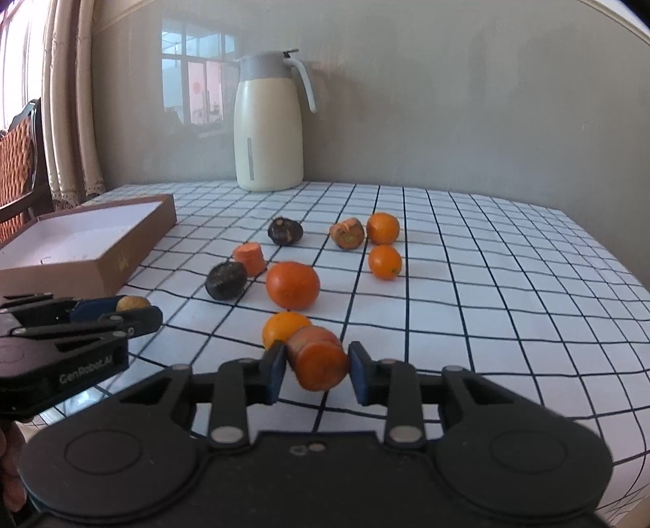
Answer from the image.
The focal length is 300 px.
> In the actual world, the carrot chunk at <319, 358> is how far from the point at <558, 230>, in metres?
0.519m
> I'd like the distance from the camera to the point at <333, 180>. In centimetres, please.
62.6cm
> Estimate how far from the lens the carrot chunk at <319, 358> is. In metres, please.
0.116m
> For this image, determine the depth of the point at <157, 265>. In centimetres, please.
31.1cm
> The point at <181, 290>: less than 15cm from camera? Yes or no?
no
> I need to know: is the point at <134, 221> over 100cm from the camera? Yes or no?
no
